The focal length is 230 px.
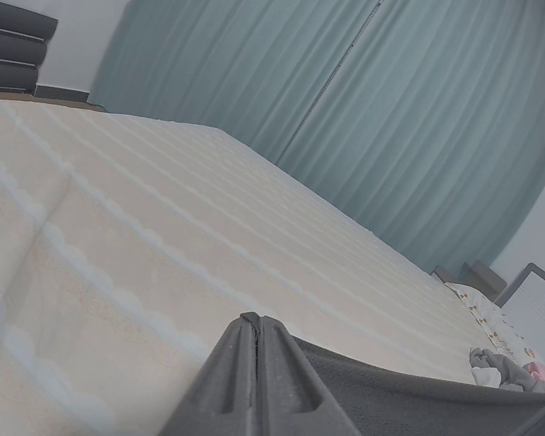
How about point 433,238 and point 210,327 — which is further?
point 433,238

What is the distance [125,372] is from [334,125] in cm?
138.6

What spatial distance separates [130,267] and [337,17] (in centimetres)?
158.1

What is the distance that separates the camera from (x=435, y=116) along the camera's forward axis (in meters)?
1.16

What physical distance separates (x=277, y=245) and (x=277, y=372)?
321 mm

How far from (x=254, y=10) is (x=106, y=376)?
1.71 m

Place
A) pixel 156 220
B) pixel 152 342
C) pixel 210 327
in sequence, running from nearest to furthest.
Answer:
pixel 152 342 < pixel 210 327 < pixel 156 220

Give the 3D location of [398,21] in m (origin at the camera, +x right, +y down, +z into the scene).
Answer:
(0.760, -1.121, 1.013)

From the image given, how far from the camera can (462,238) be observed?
136.7cm

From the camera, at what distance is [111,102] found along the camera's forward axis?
4.831ft

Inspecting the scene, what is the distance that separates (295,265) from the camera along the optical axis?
0.36m

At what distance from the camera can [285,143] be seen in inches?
52.55

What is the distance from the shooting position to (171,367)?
13.4cm

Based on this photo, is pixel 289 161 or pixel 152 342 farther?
pixel 289 161

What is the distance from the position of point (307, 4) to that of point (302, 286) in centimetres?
155.7

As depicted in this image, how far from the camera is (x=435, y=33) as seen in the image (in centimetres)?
98.7

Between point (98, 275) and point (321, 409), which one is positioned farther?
point (98, 275)

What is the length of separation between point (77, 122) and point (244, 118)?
1120mm

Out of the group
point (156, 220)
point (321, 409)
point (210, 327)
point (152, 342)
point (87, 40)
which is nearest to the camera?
point (321, 409)

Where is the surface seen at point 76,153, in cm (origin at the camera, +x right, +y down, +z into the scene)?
(-26.2, -8.4, 24.7)

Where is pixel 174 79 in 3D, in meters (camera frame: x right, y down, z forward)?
(-0.644, -0.921, 1.333)

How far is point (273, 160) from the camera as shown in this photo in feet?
4.50

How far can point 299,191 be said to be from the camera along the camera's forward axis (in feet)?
2.94
